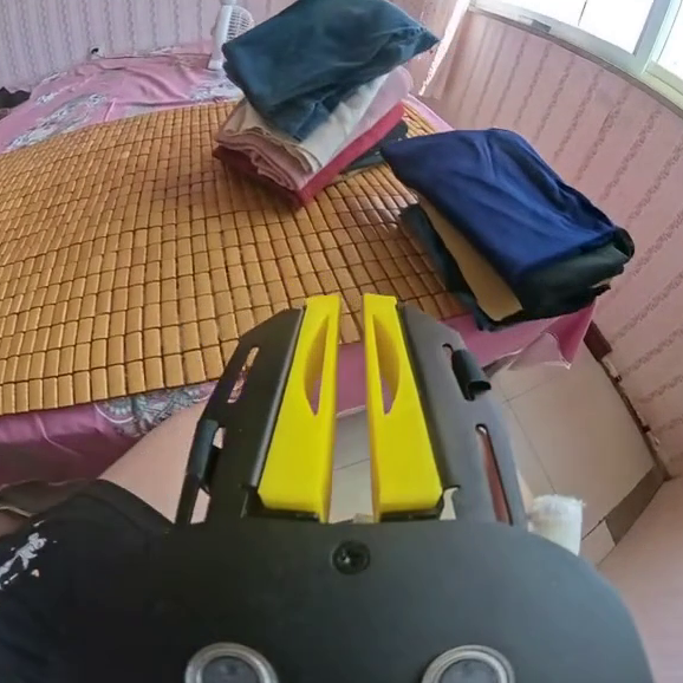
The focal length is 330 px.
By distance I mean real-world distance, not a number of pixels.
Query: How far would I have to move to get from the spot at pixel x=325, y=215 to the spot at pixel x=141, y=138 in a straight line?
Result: 64.1 cm
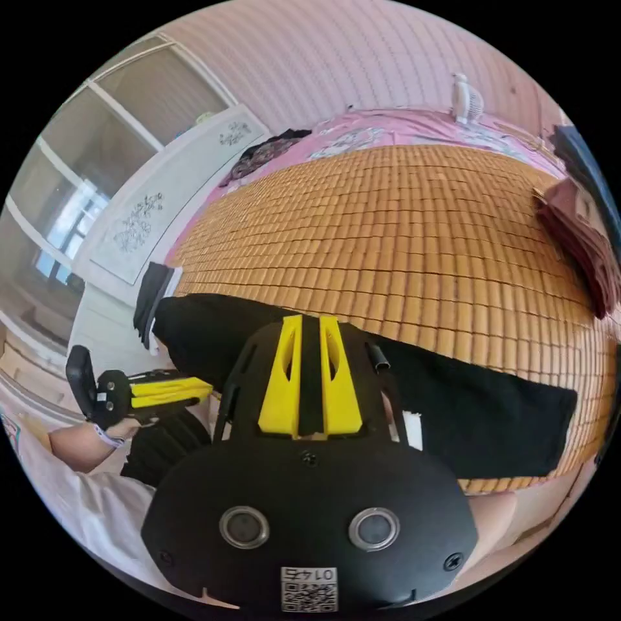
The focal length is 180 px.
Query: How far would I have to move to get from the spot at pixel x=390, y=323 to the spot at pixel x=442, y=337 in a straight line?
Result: 8.2 cm
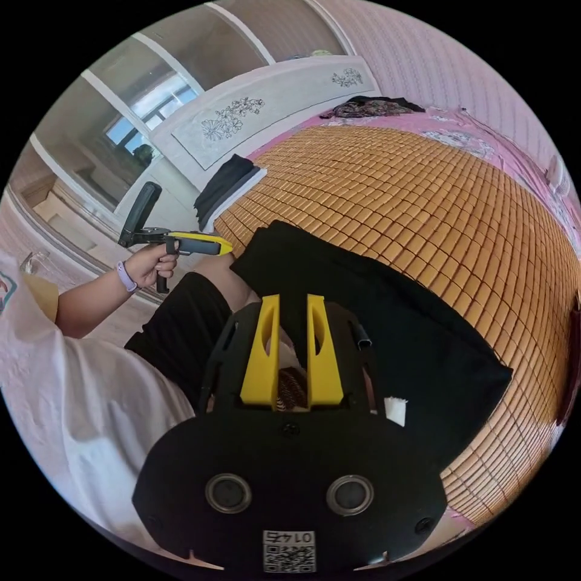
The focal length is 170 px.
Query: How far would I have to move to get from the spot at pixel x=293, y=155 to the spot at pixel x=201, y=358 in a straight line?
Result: 94.2 cm
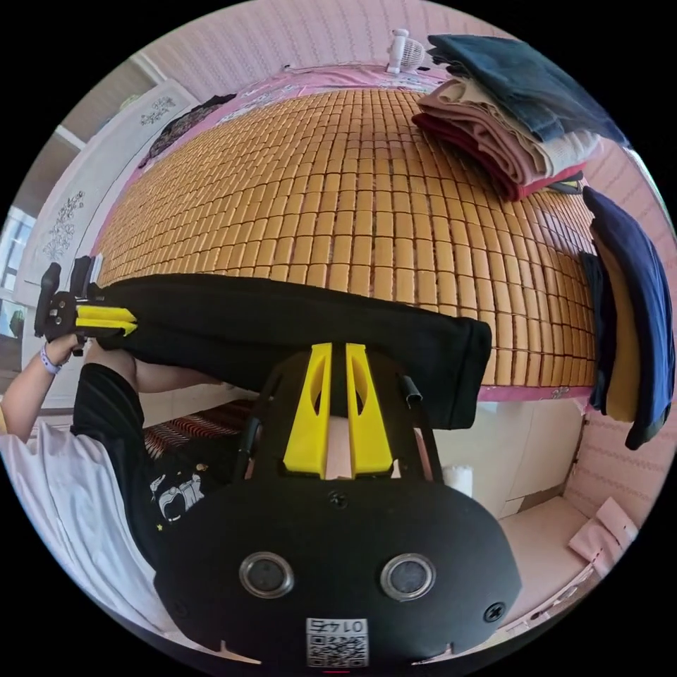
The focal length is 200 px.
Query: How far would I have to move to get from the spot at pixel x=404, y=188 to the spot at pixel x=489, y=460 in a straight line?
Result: 117.9 cm
